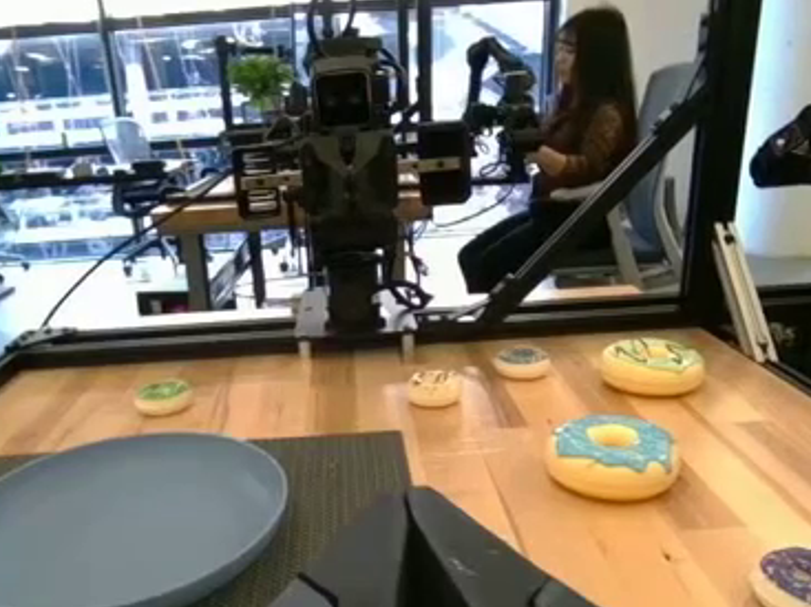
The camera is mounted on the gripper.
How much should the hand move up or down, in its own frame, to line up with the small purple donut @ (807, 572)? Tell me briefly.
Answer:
Should be 142 mm down.
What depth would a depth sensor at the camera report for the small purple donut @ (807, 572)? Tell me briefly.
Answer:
It's 345 mm away.
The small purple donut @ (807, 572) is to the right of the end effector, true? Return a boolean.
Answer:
true
